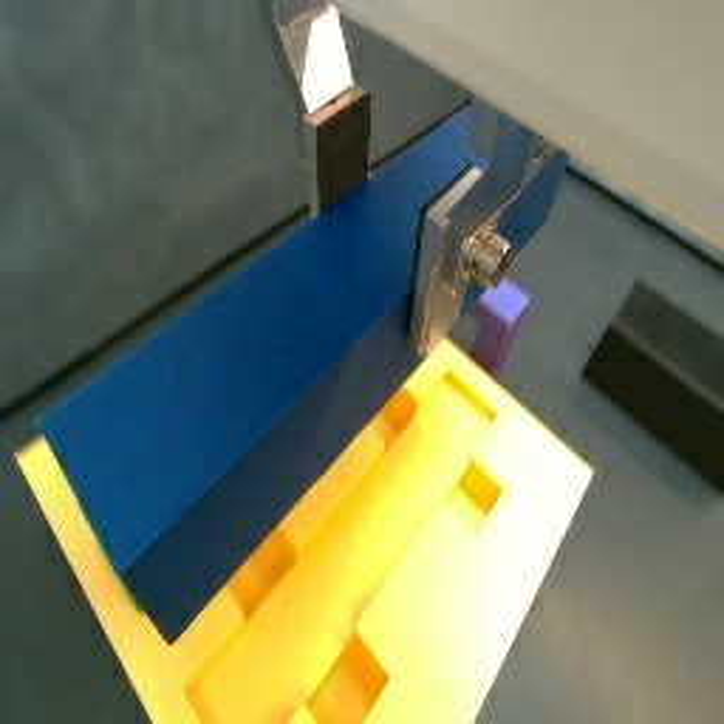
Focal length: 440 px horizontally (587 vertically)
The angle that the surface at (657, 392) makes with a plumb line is 0°.
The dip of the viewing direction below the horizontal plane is 48°.
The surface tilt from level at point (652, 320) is 51°.
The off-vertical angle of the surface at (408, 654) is 89°.
